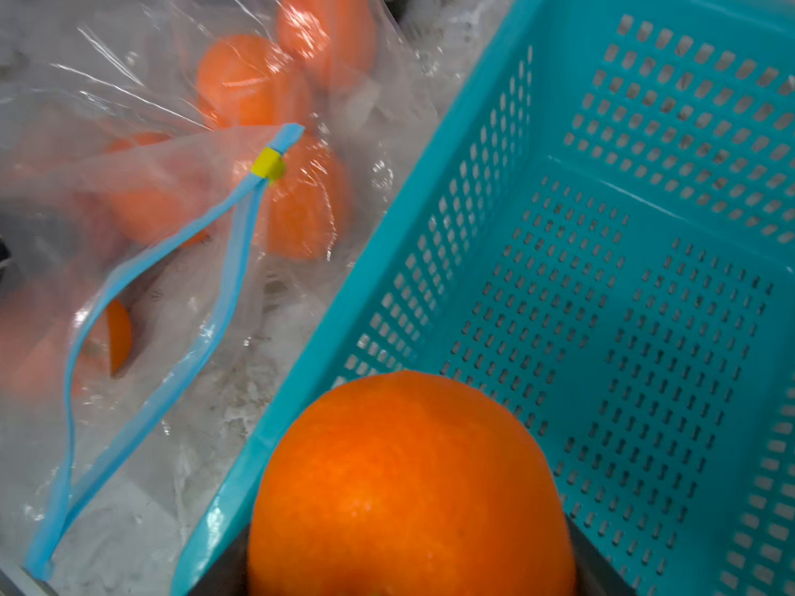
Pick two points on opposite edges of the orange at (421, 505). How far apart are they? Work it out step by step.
Actual span: about 6.2 cm
Edge pixels: (255, 505), (561, 505)
Span in the image = 561 - 255 = 306 px
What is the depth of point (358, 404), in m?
0.074
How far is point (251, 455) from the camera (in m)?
0.142
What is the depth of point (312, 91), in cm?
25.1
